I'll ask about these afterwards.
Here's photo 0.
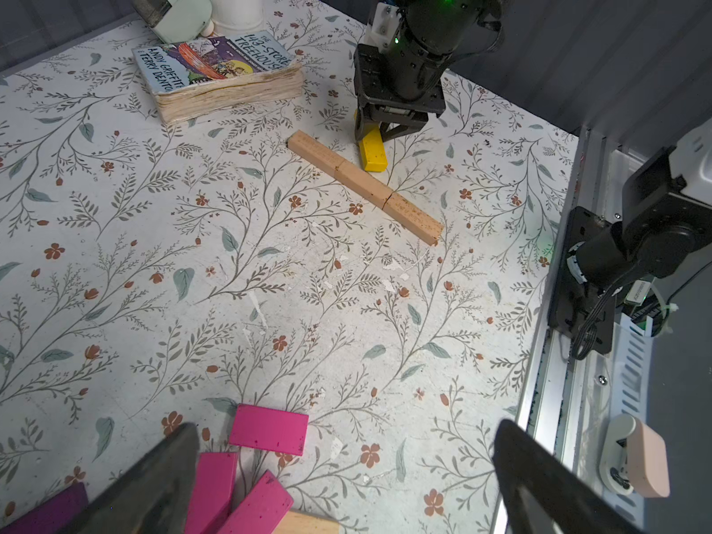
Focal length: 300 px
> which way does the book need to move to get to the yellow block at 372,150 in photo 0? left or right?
right
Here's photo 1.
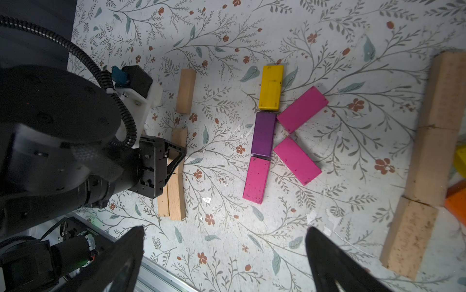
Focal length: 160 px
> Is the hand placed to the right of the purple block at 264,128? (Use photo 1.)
no
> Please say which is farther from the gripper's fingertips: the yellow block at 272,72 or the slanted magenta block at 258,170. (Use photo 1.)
the yellow block
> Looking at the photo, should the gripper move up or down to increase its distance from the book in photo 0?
down
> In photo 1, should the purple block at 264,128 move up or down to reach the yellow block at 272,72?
up
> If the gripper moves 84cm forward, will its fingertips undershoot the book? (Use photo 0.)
no
